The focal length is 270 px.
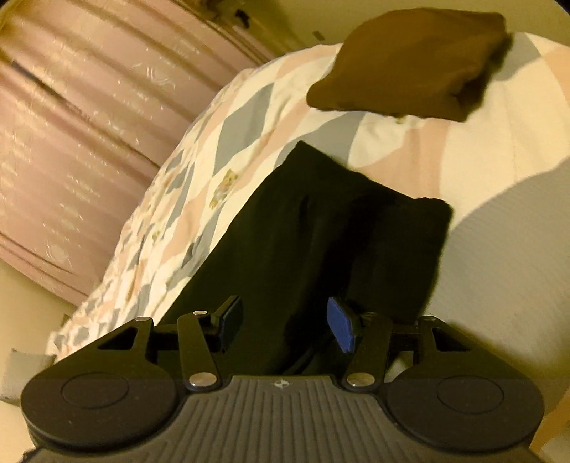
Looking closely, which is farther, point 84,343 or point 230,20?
point 230,20

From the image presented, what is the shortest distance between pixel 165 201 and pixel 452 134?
848mm

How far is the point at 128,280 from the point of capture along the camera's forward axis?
28.50 inches

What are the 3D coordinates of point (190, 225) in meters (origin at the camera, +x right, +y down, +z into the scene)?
(-0.199, -0.040, 0.539)

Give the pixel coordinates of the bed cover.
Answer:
(499, 221)

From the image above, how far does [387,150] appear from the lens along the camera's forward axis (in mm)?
235

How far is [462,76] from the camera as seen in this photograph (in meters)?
0.164

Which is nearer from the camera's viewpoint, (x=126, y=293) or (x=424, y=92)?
(x=424, y=92)

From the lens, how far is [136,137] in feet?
4.981

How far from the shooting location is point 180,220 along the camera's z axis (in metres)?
0.578

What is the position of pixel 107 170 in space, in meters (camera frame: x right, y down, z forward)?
(-1.243, -0.520, 1.521)

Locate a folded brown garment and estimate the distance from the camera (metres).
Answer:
[409, 60], 0.215 metres

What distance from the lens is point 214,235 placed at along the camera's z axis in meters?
0.419

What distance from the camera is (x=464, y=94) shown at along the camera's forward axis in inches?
6.89

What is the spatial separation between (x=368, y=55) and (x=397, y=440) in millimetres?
370

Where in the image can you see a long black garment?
[320, 228]

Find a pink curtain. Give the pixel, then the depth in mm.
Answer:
(71,124), 1244 mm

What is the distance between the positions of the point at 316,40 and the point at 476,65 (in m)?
1.979

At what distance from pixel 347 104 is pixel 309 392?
329 millimetres

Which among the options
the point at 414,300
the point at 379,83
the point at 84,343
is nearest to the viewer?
the point at 414,300

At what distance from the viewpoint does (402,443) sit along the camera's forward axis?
0.120ft
